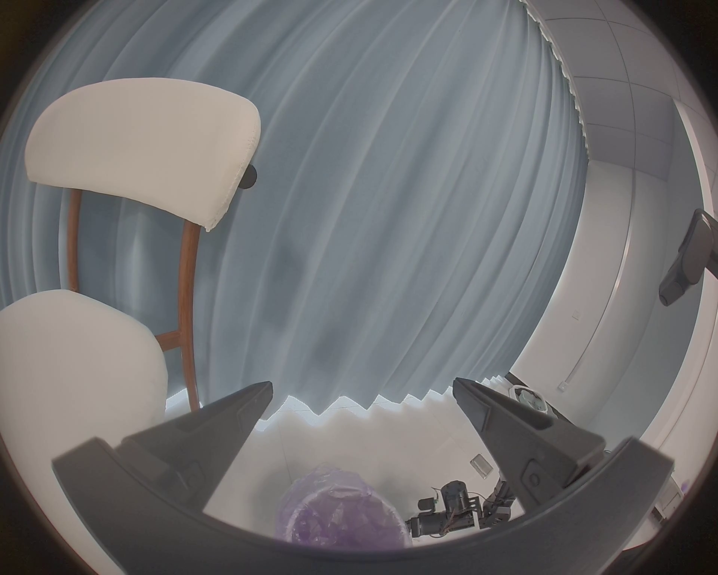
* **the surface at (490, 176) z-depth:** 53.5 cm.
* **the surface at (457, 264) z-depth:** 62.3 cm.
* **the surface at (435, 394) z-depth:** 110.8 cm.
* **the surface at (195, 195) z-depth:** 16.8 cm.
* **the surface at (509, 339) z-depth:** 122.4 cm.
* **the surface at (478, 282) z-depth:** 74.5 cm.
